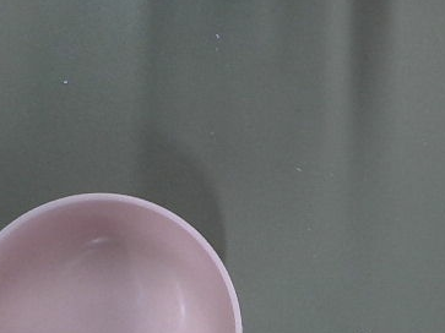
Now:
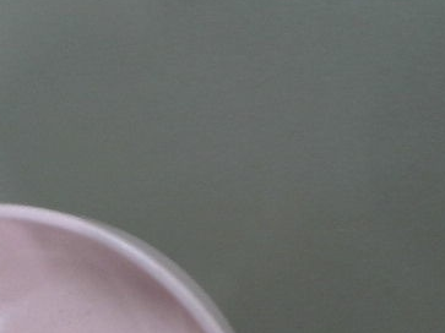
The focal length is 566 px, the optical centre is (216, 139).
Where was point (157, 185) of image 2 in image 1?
out of view
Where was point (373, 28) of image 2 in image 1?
out of view
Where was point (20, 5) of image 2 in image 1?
out of view
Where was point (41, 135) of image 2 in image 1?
out of view
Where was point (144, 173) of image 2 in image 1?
out of view
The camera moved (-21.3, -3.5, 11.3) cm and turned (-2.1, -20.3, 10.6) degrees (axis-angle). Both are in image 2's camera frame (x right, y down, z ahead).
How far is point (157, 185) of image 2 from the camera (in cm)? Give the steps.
Match in image 1: out of view, so can't triangulate
Depth ≈ 29.0 cm
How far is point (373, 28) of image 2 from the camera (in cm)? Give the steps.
Match in image 1: out of view, so can't triangulate
Depth ≈ 26.1 cm
